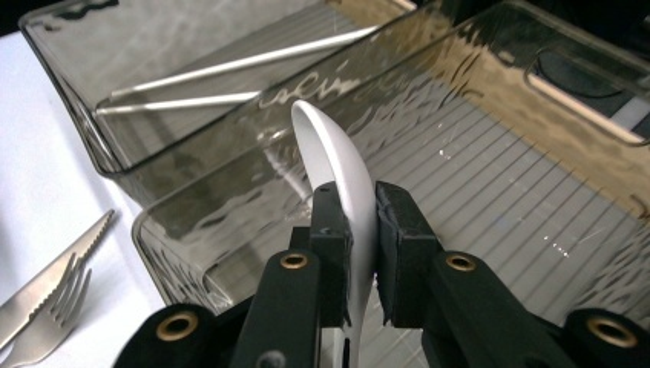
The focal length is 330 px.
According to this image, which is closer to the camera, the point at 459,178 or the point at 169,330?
the point at 169,330

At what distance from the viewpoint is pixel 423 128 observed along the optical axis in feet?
0.840

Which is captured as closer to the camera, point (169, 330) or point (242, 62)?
point (169, 330)

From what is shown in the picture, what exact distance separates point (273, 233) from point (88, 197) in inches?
5.43

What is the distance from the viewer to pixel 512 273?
0.195m

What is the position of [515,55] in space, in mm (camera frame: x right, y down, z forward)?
(134, -90, 231)

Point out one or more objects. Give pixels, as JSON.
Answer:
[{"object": "white plastic spoon", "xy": [338, 164]}]

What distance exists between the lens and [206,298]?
0.190 metres

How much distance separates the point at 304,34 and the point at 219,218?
21.9cm

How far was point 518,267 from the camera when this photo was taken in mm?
197

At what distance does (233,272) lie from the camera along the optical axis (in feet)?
0.661

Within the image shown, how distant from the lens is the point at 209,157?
6.85 inches

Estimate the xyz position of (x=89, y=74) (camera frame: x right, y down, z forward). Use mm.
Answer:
(-182, -85, 256)

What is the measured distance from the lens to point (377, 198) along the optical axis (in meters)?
0.096

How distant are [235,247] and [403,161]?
130 mm

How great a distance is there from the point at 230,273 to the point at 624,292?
22.4 cm

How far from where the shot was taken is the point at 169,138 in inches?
10.12

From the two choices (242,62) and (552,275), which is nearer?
(552,275)
